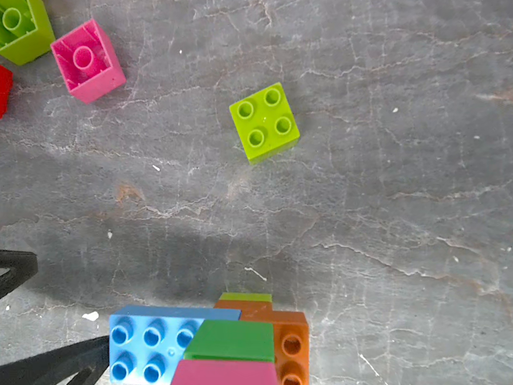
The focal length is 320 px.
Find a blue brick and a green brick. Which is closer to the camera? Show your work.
Blue brick: at (152, 333), depth ≈ 15.3 cm
Green brick: at (263, 118), depth ≈ 18.1 cm
Depths: 15.3 < 18.1
Closer: blue brick
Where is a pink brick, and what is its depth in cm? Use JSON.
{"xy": [85, 55], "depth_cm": 20.0}
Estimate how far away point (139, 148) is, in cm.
21.3
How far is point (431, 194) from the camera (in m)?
0.188
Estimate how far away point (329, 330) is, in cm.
19.7
